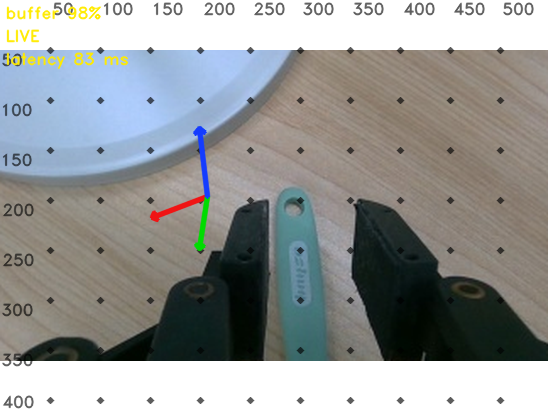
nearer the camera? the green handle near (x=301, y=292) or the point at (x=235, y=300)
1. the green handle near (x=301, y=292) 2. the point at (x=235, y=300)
2. the point at (x=235, y=300)
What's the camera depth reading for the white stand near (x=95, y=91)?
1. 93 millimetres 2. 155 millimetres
2. 155 millimetres
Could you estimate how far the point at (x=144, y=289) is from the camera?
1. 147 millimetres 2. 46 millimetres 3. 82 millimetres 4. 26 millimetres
1. 147 millimetres
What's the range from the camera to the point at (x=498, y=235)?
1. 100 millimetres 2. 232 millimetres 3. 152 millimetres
3. 152 millimetres
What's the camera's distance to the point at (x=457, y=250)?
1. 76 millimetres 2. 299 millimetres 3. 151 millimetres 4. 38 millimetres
3. 151 millimetres
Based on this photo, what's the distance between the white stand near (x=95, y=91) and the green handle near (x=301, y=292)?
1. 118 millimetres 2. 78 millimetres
1. 118 millimetres
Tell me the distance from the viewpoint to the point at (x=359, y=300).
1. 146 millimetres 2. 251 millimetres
1. 146 millimetres
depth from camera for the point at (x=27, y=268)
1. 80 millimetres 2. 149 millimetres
2. 149 millimetres
